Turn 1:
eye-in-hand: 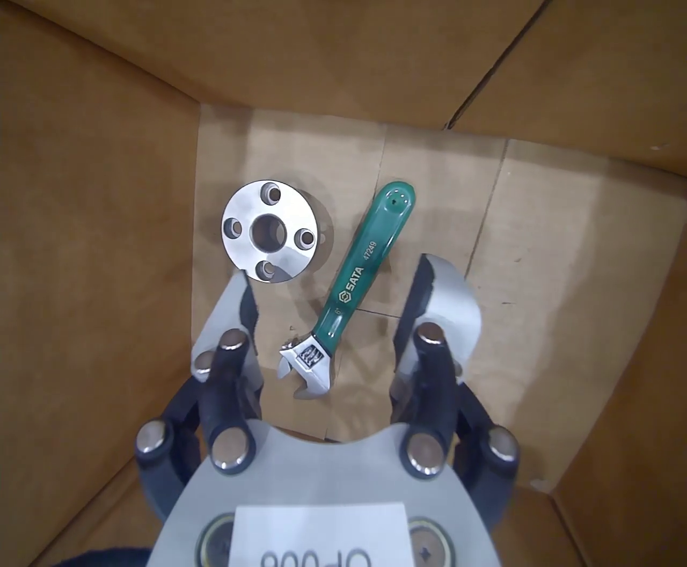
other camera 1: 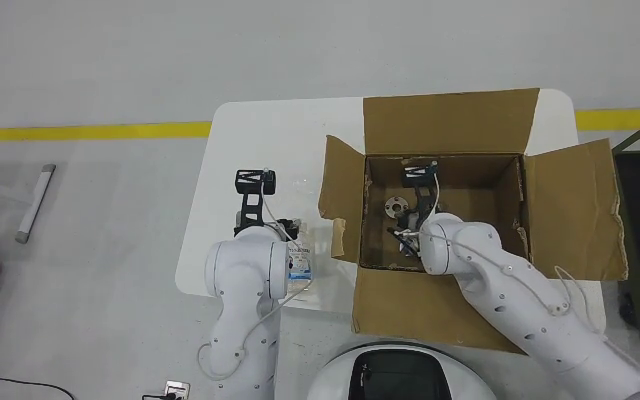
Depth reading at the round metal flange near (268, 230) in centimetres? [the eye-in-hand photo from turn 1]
14.8 cm
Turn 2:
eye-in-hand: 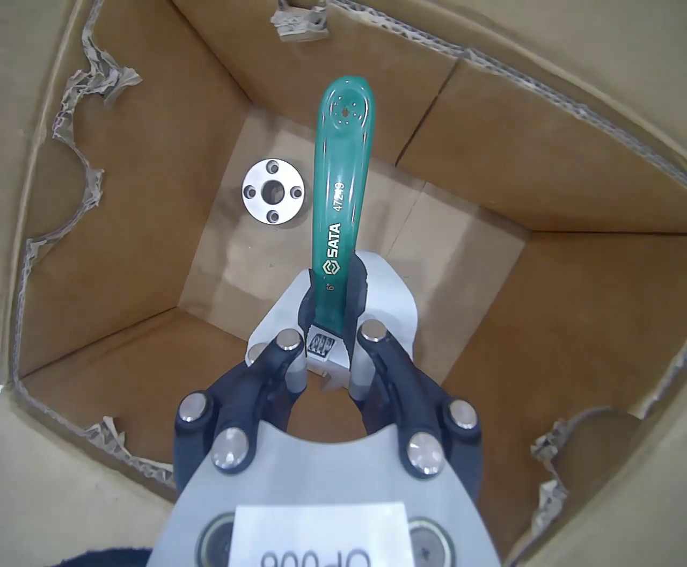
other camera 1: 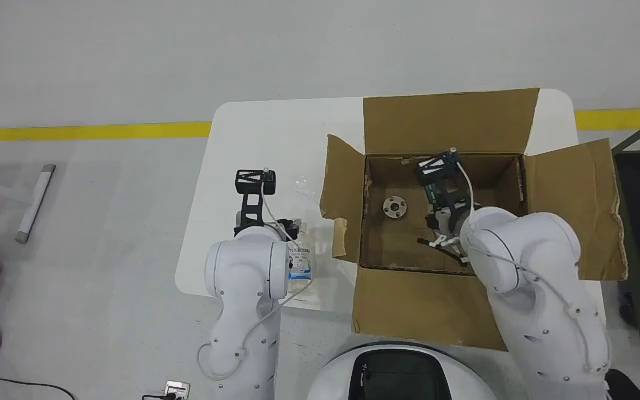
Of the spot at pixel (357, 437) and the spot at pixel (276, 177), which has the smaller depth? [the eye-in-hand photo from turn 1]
the spot at pixel (276, 177)
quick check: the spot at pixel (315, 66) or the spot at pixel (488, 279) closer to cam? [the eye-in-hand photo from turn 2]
the spot at pixel (315, 66)
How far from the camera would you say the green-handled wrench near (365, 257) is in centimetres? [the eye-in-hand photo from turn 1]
14.8 cm
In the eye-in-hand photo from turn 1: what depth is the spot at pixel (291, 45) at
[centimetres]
8.1 cm
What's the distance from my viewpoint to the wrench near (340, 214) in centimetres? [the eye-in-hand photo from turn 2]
11.4 cm
